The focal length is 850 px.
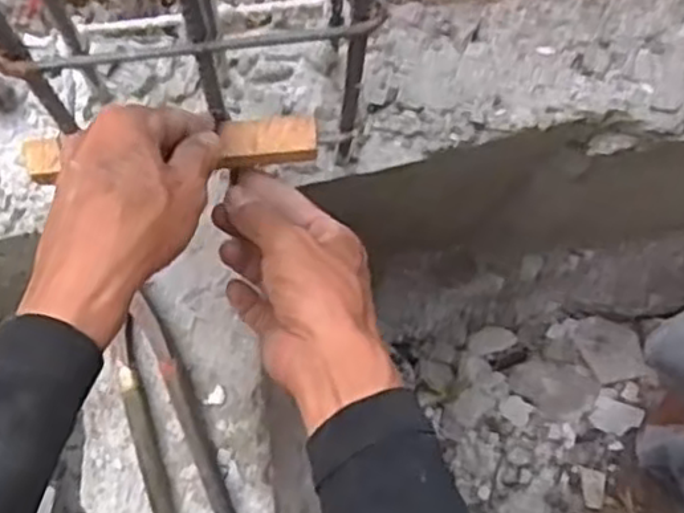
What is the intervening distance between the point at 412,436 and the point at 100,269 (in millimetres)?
168

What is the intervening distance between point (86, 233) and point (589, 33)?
43.0 centimetres

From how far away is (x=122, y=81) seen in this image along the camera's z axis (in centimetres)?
63.2

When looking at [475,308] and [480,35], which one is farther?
[475,308]

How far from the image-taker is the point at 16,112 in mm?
624

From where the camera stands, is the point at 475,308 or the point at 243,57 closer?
the point at 243,57

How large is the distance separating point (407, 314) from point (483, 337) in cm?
8.4

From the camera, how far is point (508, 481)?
881 millimetres

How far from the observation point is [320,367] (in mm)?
443

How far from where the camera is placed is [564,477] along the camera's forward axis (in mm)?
869

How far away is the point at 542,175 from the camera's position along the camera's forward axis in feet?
2.368

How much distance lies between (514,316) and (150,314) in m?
0.455

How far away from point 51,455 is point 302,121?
0.257m

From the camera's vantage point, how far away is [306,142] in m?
0.511

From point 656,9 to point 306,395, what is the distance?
41.4 centimetres

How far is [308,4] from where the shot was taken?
0.566m

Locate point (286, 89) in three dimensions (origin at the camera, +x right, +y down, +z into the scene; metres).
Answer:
(-0.043, -0.127, 0.648)

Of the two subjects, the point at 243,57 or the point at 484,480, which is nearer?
the point at 243,57

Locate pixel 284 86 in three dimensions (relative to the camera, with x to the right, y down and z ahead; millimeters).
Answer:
(-45, -129, 648)

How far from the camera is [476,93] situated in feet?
2.086

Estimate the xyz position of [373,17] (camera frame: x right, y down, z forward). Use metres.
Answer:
(0.015, -0.118, 0.423)
